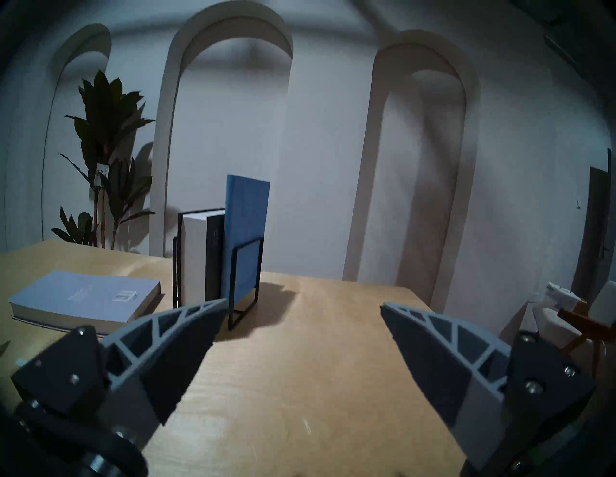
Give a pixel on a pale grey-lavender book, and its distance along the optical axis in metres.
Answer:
(87, 297), 0.330 metres

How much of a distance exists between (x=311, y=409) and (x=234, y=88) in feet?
5.858

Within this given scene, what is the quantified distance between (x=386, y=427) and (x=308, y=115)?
4.823ft

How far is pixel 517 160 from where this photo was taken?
1421mm

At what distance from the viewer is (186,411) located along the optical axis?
0.218m

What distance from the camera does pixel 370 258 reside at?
1715 mm

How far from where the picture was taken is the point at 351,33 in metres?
1.263

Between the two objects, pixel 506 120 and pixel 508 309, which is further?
pixel 508 309

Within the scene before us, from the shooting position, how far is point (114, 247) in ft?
4.713

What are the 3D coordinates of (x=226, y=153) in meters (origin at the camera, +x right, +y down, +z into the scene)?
(-0.531, -0.580, 1.552)

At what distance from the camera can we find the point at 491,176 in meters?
1.434

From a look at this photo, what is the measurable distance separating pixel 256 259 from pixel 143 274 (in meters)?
0.312

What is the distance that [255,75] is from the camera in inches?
57.59

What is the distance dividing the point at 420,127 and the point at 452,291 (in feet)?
3.890

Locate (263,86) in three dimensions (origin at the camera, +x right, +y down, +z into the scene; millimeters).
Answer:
(-276, -1020, 1480)

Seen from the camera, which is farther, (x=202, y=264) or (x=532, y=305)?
(x=532, y=305)

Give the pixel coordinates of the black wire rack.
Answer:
[244, 283]

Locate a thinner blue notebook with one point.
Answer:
[246,230]

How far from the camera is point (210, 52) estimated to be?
1.418 m

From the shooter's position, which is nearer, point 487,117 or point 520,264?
point 487,117
